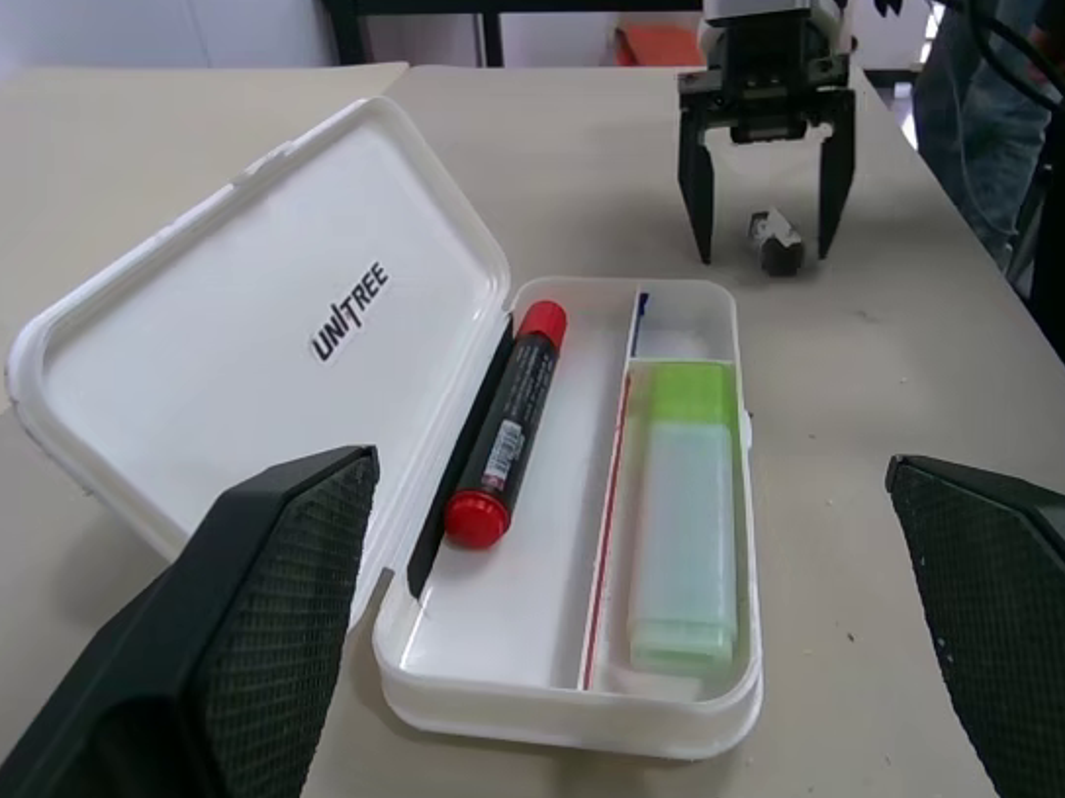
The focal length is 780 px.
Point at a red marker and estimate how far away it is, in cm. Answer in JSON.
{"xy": [478, 511], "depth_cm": 19.7}
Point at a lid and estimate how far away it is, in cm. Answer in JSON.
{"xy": [314, 311], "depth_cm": 19.4}
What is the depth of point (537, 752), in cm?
16.4
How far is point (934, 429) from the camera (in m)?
0.250
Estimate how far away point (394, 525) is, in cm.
19.1
